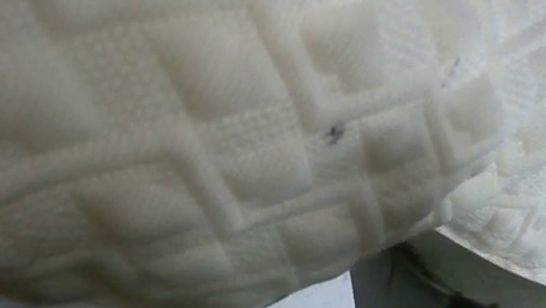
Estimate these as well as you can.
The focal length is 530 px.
Do you know how far the fingertips are from the cream quilted pillow seen at x=245, y=37 in millimeters? 93 millimeters
